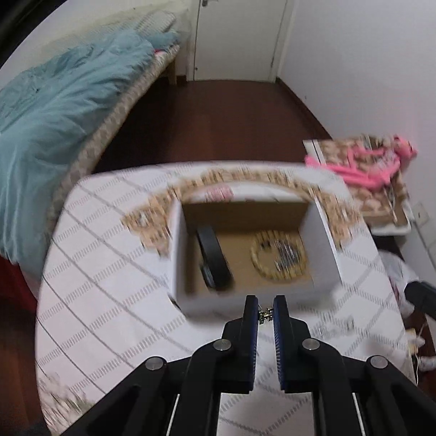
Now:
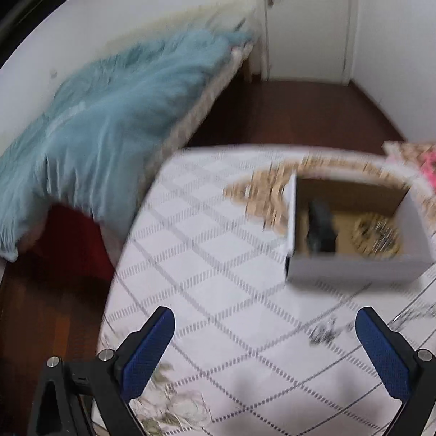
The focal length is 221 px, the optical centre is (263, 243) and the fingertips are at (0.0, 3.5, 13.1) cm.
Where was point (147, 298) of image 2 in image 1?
[65, 341]
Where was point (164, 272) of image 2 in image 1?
[75, 313]
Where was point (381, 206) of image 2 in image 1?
[283, 222]
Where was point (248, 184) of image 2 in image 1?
[144, 211]
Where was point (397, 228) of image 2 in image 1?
[301, 243]
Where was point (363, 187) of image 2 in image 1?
[258, 205]
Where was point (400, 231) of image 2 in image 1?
[305, 247]
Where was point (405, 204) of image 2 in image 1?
[309, 218]
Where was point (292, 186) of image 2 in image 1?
[175, 217]
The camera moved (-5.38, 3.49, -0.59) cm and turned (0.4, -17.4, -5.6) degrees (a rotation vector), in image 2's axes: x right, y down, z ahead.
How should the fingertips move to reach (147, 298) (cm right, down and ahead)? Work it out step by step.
Same point in image 1: (65, 341)
Lens distortion: too large to triangulate
Depth ≈ 26.1 cm
Right of the camera ≈ -15.5 cm
Down from the camera ≈ 7.3 cm
From the fingertips = (right, down, depth) - fingertips = (-15.5, 7.3, 26.1) - (0.0, 3.5, 13.1) = (-15.5, 3.8, 13.0) cm
Between the fingers? no
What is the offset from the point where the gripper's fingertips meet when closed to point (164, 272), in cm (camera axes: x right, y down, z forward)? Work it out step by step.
Same point in image 1: (75, 313)
Lens distortion: too large to triangulate
Depth ≈ 28.1 cm
Right of the camera ≈ -13.7 cm
Down from the camera ≈ 3.9 cm
From the fingertips = (right, down, depth) - fingertips = (-13.7, 3.9, 28.1) - (0.0, 3.5, 13.1) = (-13.7, 0.4, 15.0) cm
Between the fingers? no
